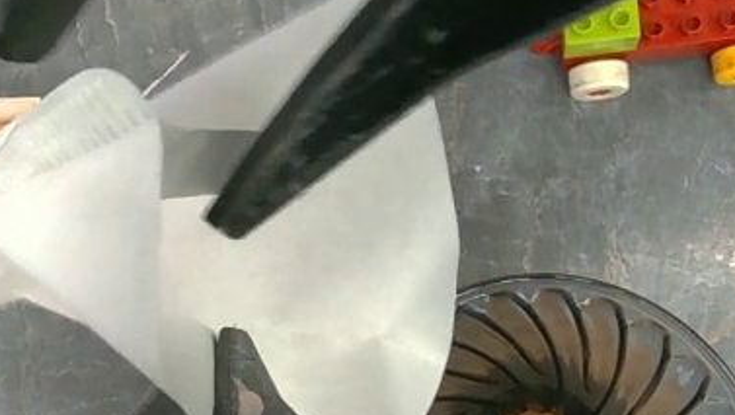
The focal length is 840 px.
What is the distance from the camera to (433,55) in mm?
66

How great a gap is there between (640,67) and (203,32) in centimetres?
23.6

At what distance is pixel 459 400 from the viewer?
29.3 centimetres

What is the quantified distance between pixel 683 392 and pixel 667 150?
0.215m

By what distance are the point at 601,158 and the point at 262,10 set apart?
7.93 inches

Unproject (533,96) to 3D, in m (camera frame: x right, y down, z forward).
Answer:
(0.082, -0.057, 0.456)

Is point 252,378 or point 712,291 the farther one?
point 712,291

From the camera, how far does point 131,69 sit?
49.6 centimetres

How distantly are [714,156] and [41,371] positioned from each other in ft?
1.236

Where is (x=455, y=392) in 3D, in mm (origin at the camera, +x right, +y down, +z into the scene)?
(28, 63, 291)

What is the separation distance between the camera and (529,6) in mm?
61

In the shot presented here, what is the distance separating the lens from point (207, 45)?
491 mm

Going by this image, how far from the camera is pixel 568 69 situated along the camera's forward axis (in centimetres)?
44.7

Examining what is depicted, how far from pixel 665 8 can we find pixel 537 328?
0.207m

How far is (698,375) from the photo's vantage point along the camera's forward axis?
24.2cm

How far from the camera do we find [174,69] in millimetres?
492

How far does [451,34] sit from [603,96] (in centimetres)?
39.6

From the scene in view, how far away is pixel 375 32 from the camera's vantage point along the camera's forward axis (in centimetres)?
6.6

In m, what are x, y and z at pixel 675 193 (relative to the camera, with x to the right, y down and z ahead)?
(0.146, -0.006, 0.437)
